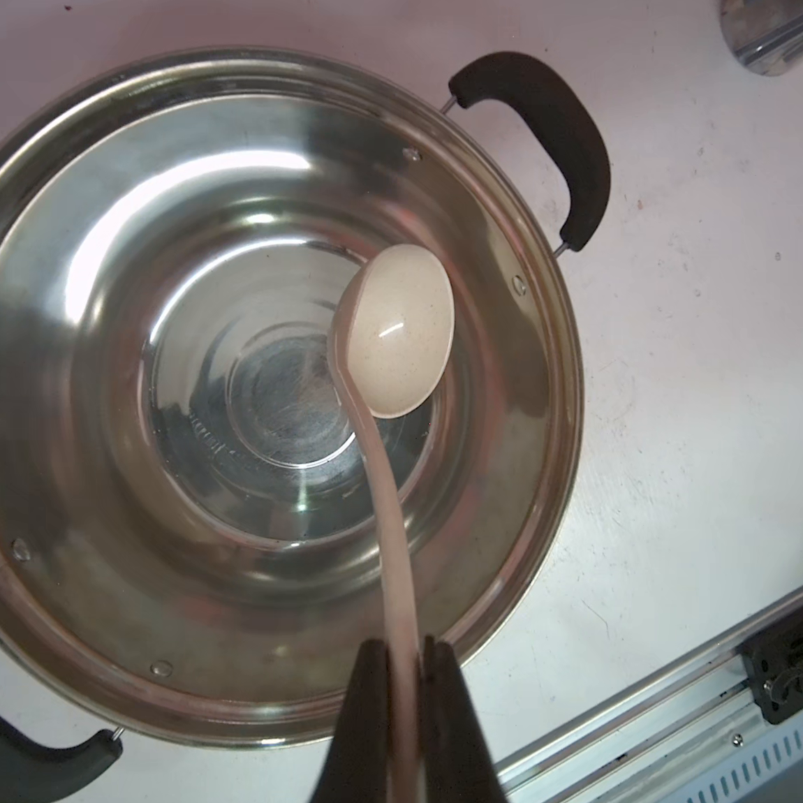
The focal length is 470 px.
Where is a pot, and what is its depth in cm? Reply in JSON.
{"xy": [136, 462], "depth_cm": 26.0}
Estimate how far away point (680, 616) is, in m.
0.370
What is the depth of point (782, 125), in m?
0.362
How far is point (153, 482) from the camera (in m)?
0.267
